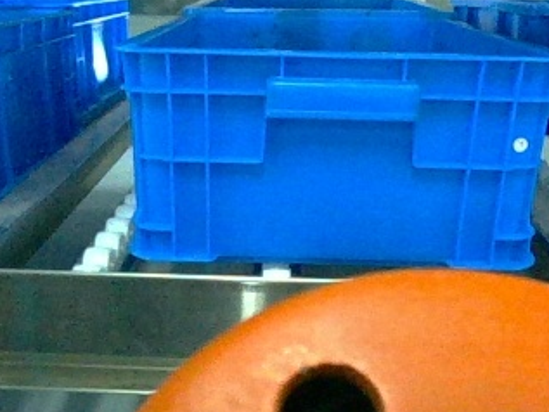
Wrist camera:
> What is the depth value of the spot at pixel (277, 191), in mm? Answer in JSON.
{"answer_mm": 518}
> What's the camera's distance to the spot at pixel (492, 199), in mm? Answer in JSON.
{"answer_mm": 521}
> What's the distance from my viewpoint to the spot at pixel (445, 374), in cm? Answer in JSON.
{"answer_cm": 7.2}
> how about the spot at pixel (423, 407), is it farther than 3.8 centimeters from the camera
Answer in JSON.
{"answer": true}
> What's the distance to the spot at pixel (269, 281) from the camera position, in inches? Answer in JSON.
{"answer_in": 18.9}
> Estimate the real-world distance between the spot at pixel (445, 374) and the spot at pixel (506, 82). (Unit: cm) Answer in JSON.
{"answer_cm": 45.2}
